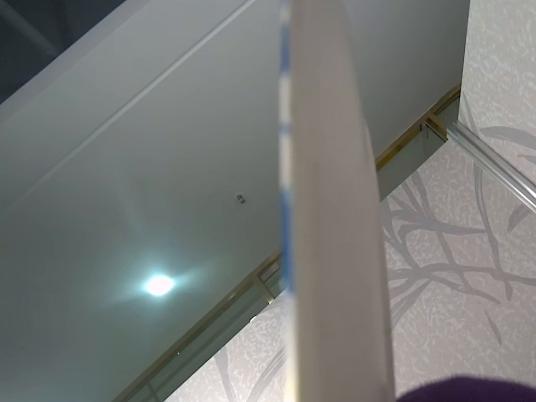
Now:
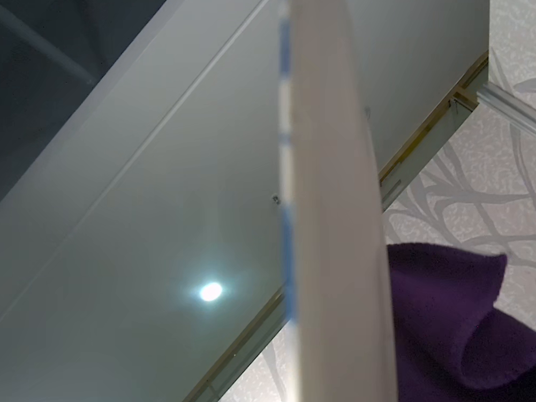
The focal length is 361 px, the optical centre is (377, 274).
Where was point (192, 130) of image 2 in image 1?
[159, 118]
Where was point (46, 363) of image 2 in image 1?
out of view
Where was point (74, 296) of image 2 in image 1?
[4, 276]
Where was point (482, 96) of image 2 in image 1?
[451, 134]
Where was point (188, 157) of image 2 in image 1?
[151, 144]
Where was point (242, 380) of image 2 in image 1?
[189, 383]
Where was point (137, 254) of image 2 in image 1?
[82, 238]
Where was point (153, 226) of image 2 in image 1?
[104, 211]
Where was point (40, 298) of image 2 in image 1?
out of view
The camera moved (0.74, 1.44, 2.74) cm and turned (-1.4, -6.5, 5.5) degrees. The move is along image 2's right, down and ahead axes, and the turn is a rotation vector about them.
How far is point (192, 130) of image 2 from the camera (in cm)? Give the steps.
Match in image 1: (159, 118)
Lens distortion: small, but non-square pixels can throw off triangulation
Estimated depth ~ 152.1 cm
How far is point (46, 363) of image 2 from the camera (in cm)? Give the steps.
Match in image 1: out of view, so can't triangulate
Estimated depth ~ 172.3 cm
